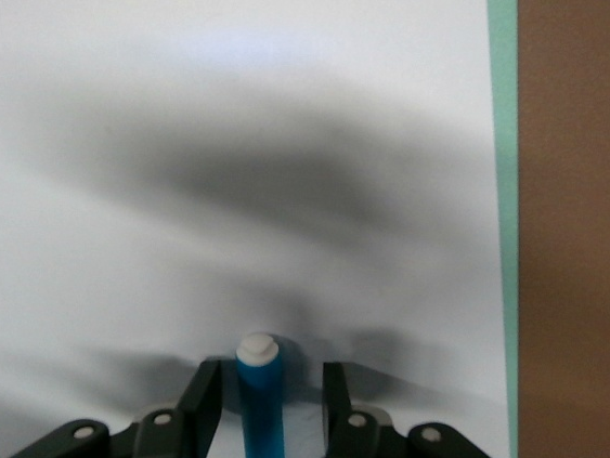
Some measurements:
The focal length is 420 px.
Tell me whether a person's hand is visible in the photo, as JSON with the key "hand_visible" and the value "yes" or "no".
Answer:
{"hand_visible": "no"}
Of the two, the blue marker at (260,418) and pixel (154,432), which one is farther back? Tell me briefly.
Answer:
The blue marker at (260,418) is farther.
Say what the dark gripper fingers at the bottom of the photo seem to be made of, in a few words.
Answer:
Black plastic or metal
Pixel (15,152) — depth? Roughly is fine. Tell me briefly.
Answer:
Close to 14 centimeters.
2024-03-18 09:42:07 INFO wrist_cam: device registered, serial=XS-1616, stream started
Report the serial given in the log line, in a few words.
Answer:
XS-1616
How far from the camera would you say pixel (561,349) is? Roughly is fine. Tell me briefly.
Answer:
Roughly 16 centimeters.
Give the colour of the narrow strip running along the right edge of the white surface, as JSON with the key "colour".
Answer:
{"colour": "green"}
